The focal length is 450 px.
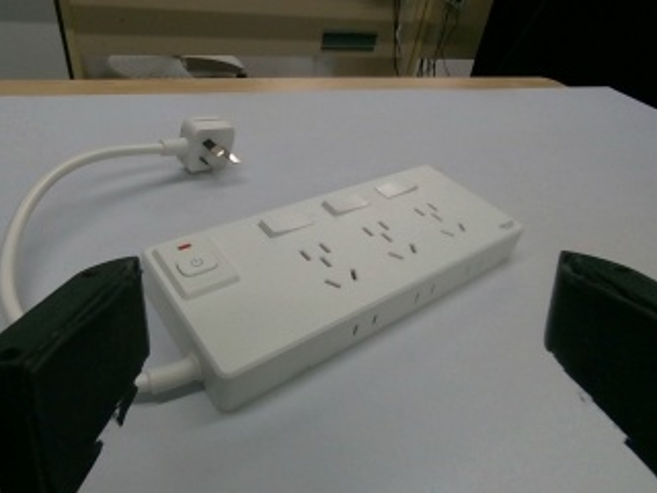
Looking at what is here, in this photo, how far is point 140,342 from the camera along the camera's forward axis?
8.4 centimetres

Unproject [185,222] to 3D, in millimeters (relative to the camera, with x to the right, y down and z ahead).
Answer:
(-90, -15, 274)

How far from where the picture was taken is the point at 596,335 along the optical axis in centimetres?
8.1

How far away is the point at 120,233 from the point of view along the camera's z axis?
0.257 metres

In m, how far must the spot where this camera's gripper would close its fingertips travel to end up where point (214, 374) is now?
0.088

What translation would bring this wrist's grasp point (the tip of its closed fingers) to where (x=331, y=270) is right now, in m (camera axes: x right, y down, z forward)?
(-0.001, 0.004, 0.111)

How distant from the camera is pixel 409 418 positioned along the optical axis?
0.645ft

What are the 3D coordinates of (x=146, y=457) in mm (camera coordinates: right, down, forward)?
(-69, 80, 163)

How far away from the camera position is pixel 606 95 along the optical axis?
25.13 inches

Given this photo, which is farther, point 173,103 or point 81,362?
point 173,103

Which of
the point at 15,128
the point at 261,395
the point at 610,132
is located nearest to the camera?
the point at 261,395

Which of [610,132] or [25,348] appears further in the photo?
[610,132]

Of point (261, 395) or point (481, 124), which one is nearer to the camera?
point (261, 395)

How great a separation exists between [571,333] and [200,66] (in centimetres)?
213.4

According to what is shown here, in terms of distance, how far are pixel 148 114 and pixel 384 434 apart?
0.329m

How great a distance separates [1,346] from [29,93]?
1.539 feet

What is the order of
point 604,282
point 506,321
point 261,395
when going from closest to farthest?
point 604,282
point 261,395
point 506,321

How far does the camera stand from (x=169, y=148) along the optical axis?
0.292m

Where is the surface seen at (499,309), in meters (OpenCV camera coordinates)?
(0.097, 0.036, 0.261)

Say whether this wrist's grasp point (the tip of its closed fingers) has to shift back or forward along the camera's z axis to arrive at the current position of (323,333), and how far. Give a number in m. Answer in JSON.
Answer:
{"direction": "forward", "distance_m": 0.083}

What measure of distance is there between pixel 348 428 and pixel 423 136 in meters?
0.317

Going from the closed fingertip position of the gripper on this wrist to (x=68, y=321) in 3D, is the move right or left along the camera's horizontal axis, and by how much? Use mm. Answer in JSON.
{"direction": "left", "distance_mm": 42}

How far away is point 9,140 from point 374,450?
0.330 metres

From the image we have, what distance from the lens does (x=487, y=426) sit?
7.88 inches

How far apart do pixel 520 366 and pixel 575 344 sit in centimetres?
15.8

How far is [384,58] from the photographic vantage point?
5.587 ft

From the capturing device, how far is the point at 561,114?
1.800 ft
